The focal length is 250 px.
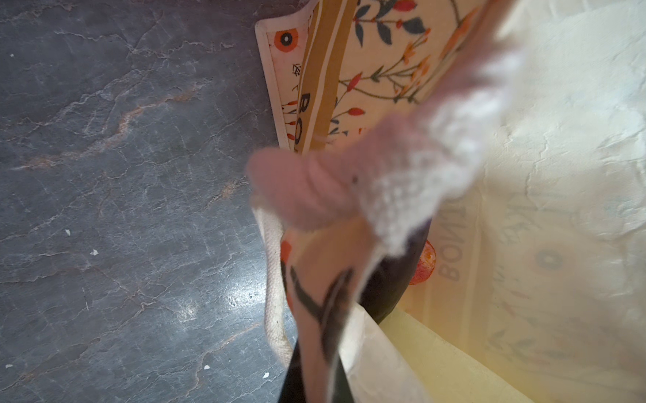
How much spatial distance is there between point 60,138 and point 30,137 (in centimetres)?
2.2

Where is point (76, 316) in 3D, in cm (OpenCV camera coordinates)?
(-26.1, 11.4, 25.1)

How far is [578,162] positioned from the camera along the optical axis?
0.633 ft

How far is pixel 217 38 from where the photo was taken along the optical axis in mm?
249

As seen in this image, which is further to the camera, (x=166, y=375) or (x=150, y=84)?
(x=166, y=375)

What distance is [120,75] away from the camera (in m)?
0.228

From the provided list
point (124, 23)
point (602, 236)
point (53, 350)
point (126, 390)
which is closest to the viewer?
point (602, 236)

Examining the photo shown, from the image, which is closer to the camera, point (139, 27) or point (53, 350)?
point (139, 27)

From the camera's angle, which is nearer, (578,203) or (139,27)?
(578,203)

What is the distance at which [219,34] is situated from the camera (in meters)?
0.248

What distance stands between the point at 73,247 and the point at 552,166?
17.47 inches

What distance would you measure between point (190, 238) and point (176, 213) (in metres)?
0.030

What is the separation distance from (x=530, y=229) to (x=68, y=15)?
17.66 inches

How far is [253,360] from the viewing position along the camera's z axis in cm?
32.5

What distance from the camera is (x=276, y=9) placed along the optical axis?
10.28 inches

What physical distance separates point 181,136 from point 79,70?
9.7 cm

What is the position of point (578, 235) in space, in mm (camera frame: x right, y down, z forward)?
(206, 26, 206)

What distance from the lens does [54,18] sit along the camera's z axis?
207mm

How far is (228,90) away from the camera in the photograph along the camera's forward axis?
260mm

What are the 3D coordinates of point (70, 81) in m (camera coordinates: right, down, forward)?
(-0.232, -0.103, 0.217)

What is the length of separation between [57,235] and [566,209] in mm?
463

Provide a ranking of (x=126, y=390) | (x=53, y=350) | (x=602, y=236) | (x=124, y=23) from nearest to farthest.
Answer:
(x=602, y=236) → (x=124, y=23) → (x=53, y=350) → (x=126, y=390)

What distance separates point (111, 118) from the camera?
23.2 cm
